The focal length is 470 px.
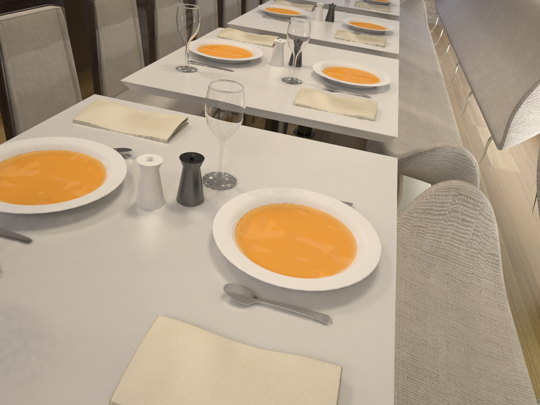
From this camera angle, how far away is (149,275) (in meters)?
0.79

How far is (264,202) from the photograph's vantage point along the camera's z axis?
98 cm

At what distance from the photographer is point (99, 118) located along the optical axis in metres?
1.27

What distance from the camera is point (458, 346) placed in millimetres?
1130

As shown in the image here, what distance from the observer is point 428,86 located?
3060 mm

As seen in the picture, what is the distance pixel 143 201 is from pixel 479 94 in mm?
2040

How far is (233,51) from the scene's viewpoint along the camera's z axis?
6.55 ft

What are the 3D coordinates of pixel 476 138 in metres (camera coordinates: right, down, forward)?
(1.59, -0.34, 3.60)

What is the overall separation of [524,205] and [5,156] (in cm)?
271

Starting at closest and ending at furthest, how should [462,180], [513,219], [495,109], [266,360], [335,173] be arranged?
[266,360]
[335,173]
[462,180]
[495,109]
[513,219]

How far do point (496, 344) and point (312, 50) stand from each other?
1.54m

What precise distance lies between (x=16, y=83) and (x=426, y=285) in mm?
1497

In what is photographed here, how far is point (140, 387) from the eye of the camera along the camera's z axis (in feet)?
1.93

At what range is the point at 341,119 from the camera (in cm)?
151

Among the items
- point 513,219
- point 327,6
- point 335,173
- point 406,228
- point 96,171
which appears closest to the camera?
point 96,171

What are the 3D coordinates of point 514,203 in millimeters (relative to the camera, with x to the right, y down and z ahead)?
(1447, 121, 2765)

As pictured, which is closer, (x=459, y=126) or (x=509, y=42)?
(x=509, y=42)

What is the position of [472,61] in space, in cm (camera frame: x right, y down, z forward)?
(125, -75, 288)

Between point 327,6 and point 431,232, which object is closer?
point 431,232

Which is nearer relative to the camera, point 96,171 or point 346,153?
point 96,171

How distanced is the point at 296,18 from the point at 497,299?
115 cm

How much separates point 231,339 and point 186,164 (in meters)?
0.38

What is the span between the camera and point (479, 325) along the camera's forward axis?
1.22 meters
